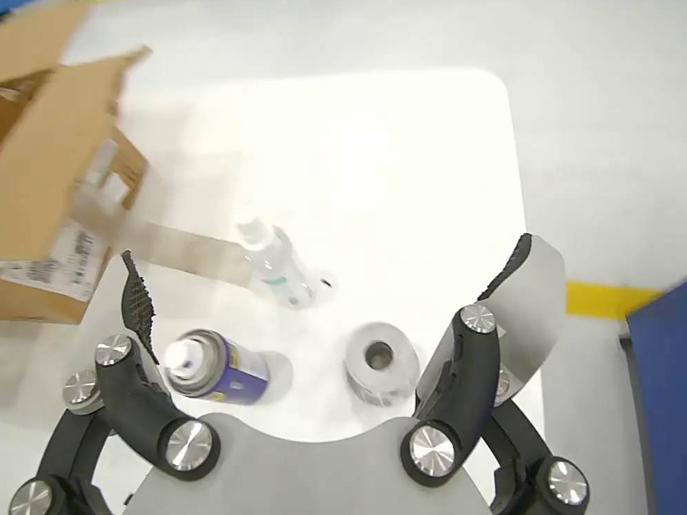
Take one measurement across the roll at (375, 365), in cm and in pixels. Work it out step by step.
Physical span ≈ 4.8 cm
Endpoints: (346, 375), (415, 352)
Apparent span = √((415 − 346)² + (375 − 352)²) = 73 px
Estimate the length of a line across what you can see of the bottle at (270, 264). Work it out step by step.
Physical span ≈ 3.4 cm
Endpoints: (254, 273), (295, 252)
Apparent span = √((295 − 254)² + (273 − 252)²) = 46 px
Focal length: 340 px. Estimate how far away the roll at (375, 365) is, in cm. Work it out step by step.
Distance = focal length × physical span / apparent span = 340 × 4.8 / 73 = 22.4 cm
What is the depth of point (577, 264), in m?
0.913
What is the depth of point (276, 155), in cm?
42.9
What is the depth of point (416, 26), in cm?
167.9
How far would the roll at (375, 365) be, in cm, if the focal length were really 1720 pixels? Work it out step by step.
Distance = focal length × physical span / apparent span = 1720 × 4.8 / 73 = 113.1 cm
